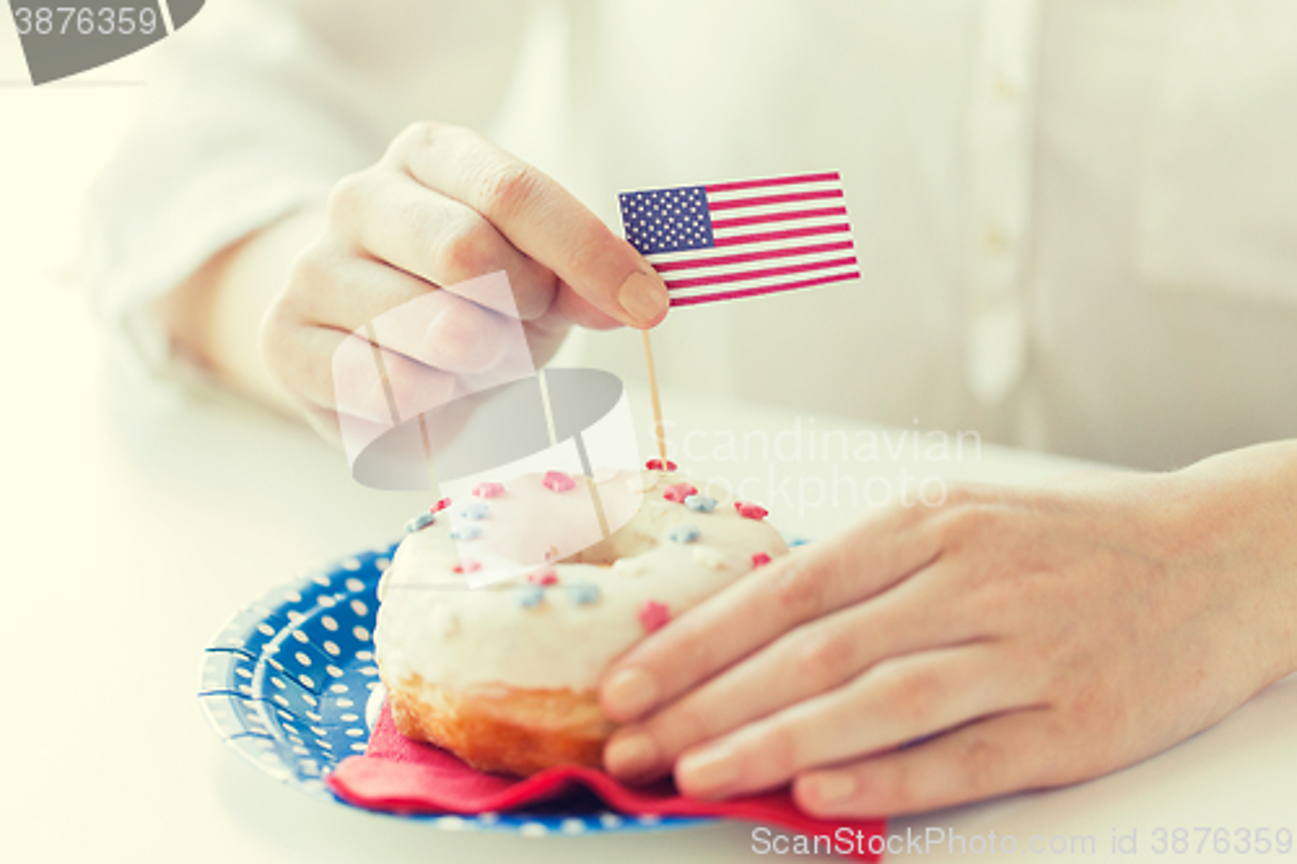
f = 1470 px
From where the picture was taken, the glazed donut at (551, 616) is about 30 cm away.
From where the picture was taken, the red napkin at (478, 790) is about 29 cm away.
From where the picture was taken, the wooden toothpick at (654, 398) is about 36 cm away.
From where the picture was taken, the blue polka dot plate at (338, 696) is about 35 cm away.
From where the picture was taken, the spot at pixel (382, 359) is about 39 cm away.
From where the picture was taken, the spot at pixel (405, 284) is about 39 cm away.
